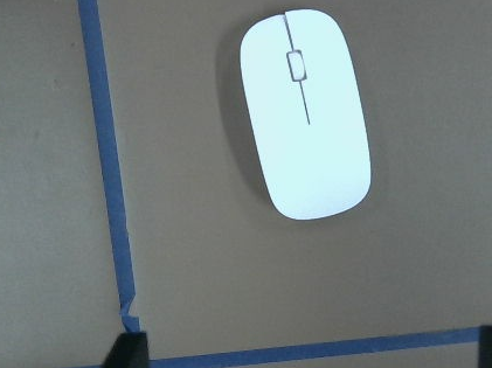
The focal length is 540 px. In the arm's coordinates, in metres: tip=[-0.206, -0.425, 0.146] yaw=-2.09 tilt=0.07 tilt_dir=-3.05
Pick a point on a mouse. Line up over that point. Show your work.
Mouse: pixel (299, 85)
Going straight down, the gripper lands at: (283, 214)
Error right in the image: about 0.009 m
Error up in the image: about 0.071 m
Image right, in the arm's axes = (cos(yaw), sin(yaw)) = (cos(-2.09), sin(-2.09)) = (-0.496, -0.868)
Image up, in the arm's axes = (-sin(yaw), cos(yaw)) = (0.868, -0.496)
Move = error right * image right + error up * image up = 0.009 * (-0.496, -0.868) + 0.071 * (0.868, -0.496) = (0.057, -0.043) m
Goal = tip + move = (-0.206, -0.425) + (0.057, -0.043) = (-0.149, -0.468) m
Length of the move = sqrt(0.057^2 + (-0.043)^2) = 0.071 m
Lined up already (within 0.02 m)? 0.071 >= 0.02, so no
